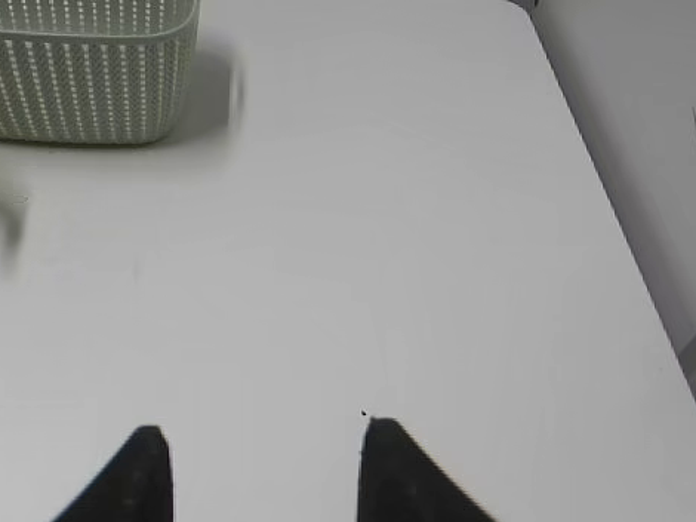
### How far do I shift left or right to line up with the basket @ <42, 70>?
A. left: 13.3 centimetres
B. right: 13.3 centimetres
A

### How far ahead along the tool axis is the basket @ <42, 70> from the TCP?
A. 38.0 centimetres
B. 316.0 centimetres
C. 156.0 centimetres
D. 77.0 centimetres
A

